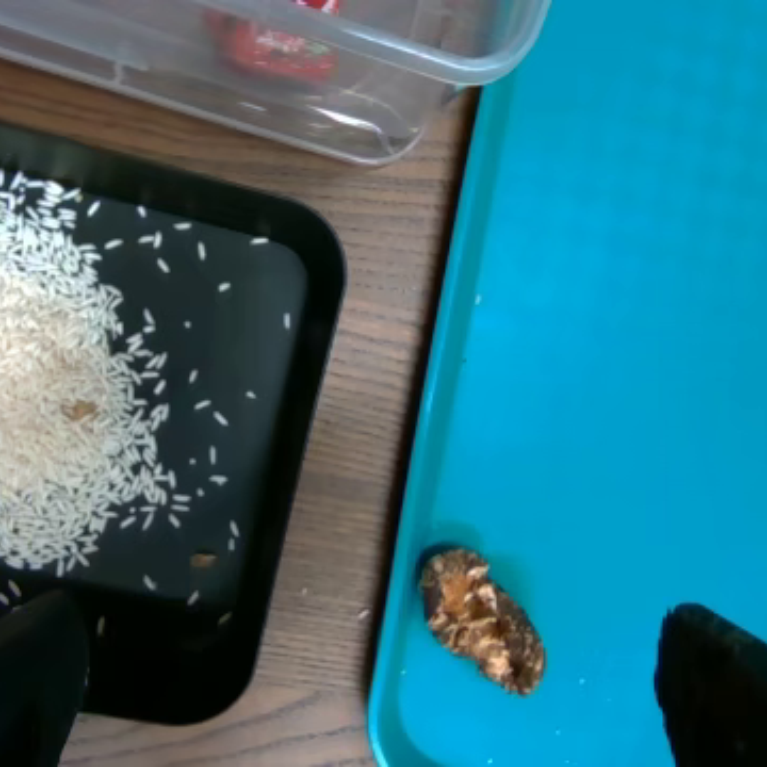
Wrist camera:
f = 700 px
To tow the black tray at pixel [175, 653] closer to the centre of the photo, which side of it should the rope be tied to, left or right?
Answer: Right.
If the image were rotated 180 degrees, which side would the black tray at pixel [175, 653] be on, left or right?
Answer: Right.
